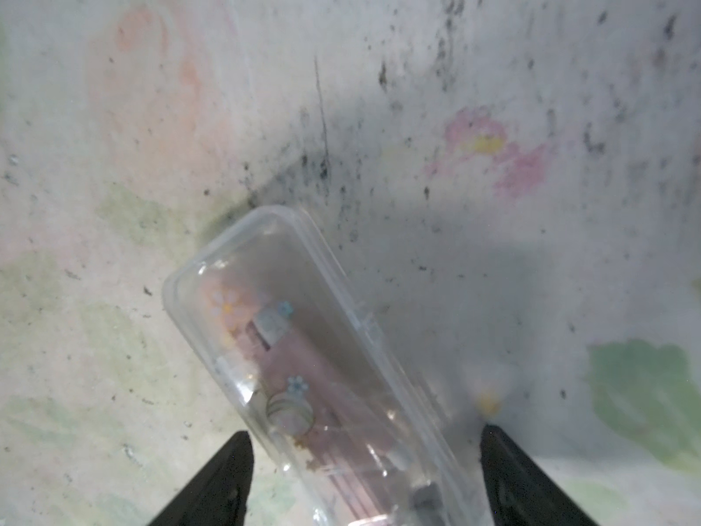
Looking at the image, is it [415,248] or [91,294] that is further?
[91,294]

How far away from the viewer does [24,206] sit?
10.2 centimetres

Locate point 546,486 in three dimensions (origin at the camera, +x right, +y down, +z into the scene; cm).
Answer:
(4.7, 5.0, 6.7)

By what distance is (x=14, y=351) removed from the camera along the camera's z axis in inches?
4.58

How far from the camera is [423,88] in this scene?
75 mm

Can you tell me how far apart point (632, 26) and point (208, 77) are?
0.103m

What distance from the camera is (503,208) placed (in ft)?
0.255

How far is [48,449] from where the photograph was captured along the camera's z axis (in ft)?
0.410

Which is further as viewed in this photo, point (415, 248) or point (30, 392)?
point (30, 392)

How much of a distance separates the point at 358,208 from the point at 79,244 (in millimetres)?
94

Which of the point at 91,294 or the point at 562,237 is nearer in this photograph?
the point at 562,237

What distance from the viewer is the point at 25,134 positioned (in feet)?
0.316

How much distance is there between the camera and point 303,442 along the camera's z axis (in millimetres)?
95

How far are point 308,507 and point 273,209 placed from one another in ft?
0.332

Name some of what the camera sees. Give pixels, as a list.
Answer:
- clear plastic case (281, 319)

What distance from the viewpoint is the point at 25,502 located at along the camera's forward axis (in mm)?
135

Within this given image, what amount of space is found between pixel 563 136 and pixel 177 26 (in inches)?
4.05

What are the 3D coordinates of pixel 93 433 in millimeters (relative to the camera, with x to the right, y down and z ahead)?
(-102, 63, 119)
